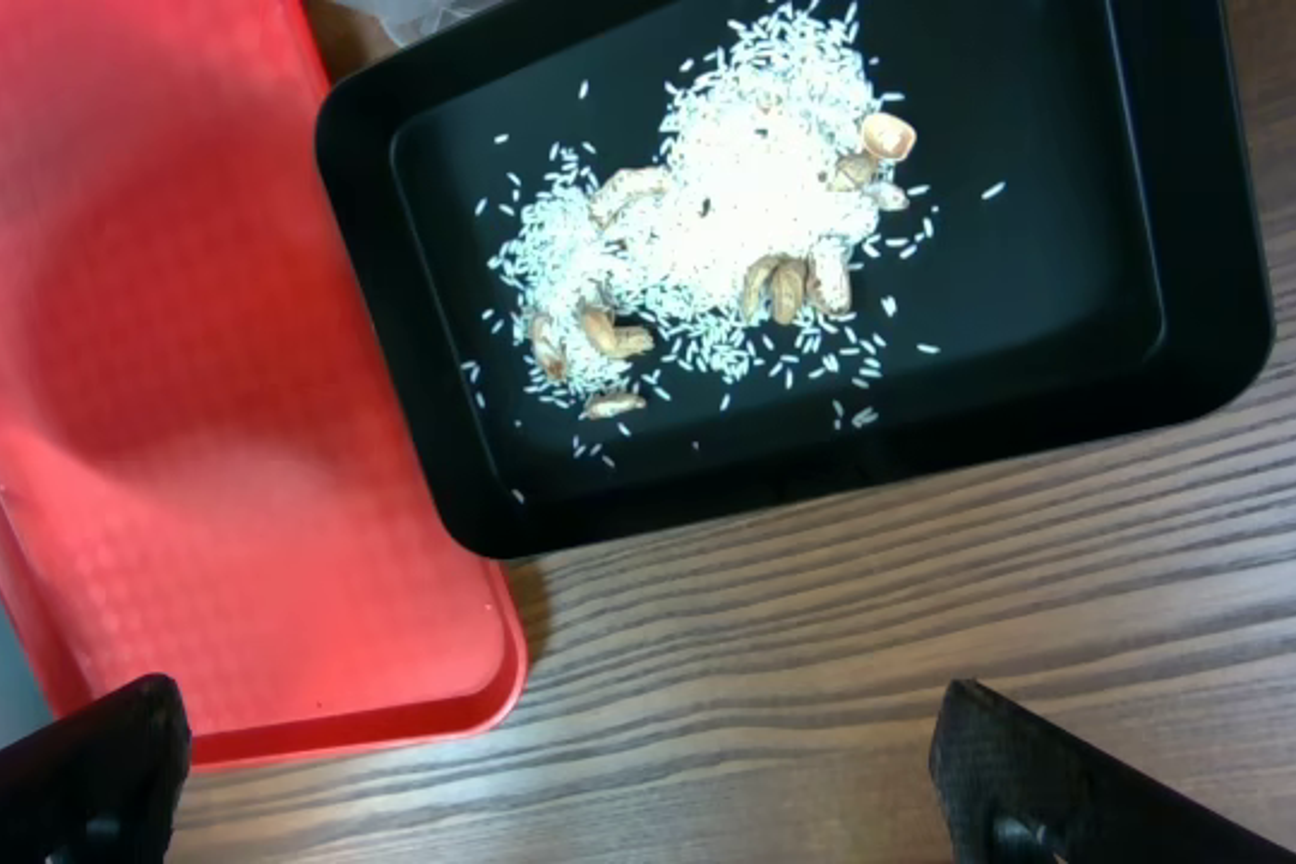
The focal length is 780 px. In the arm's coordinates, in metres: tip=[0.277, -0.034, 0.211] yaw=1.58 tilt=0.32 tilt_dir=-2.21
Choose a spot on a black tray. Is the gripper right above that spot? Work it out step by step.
Black tray: pixel (1086, 296)
Spot straight below the gripper: (708, 392)
Error right in the picture ≈ 0.124 m
Error up in the picture ≈ 0.040 m
Picture right, in the arm's axes = (cos(yaw), sin(yaw)) = (cos(1.58), sin(1.58)) = (-0.009, 1.000)
Picture up, in the arm's axes = (-sin(yaw), cos(yaw)) = (-1.000, -0.009)
Move = error right × picture right + error up × picture up = 0.124 × (-0.009, 1.000) + 0.040 × (-1.000, -0.009) = (-0.041, 0.124) m
New position = tip + move = (0.277, -0.034) + (-0.041, 0.124) = (0.236, 0.090) m
Distance to move = √((-0.041)² + 0.124²) = 0.131 m
Lined up (within 0.02 m)? 0.131 ≥ 0.02, so no
